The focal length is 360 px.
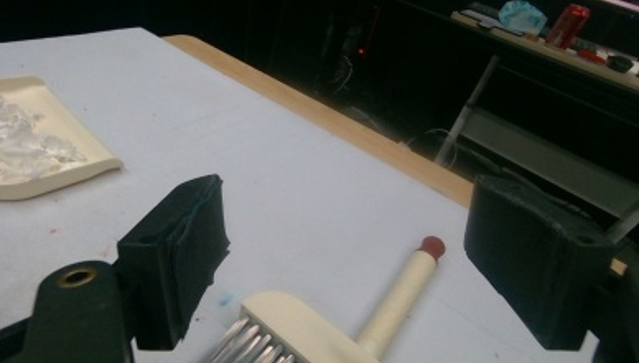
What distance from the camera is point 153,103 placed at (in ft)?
1.41

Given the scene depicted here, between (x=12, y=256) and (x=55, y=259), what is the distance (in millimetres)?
26

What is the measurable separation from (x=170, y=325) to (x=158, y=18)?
1.43 m

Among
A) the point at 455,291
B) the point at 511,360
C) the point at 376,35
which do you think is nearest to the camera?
the point at 511,360

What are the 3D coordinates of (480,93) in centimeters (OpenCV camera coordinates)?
(67.4, -37.0, 150.7)

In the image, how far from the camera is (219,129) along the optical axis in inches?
16.52

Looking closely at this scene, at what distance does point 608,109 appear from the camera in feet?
4.26

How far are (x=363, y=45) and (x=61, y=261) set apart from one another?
1.95 metres

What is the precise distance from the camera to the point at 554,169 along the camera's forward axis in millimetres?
1500

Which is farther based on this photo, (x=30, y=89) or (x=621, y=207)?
(x=621, y=207)

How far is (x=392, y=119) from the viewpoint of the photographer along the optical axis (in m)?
1.97

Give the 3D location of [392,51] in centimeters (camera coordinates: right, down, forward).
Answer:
(38.0, -67.1, 186.7)

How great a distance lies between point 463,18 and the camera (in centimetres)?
106.4

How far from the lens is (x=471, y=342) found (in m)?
0.27

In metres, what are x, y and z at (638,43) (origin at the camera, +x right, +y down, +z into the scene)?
(1.167, -0.504, 1.319)

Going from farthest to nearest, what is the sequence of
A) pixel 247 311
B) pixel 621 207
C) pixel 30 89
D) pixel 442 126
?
pixel 442 126, pixel 621 207, pixel 30 89, pixel 247 311

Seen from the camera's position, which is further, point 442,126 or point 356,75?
point 356,75

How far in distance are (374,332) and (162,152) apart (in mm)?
265

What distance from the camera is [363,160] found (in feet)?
1.45

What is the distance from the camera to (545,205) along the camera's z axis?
7.9 cm

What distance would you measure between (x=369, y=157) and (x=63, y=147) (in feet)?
1.04

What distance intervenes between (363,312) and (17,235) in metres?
0.26

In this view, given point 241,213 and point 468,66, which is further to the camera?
point 468,66
